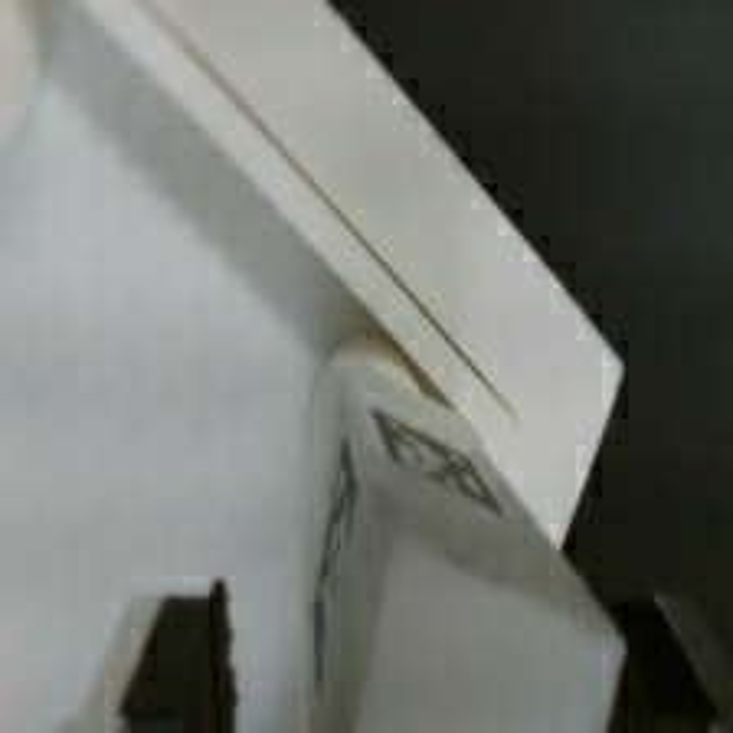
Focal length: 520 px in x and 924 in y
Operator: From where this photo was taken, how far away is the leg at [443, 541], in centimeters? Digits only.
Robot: 6.4
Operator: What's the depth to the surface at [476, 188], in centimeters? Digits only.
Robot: 12.2
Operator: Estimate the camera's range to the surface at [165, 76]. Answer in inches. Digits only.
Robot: 4.4
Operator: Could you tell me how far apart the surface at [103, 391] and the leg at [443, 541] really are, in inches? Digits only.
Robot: 4.3
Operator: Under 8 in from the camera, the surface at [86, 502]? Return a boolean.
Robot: true
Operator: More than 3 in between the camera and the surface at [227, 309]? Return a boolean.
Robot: true
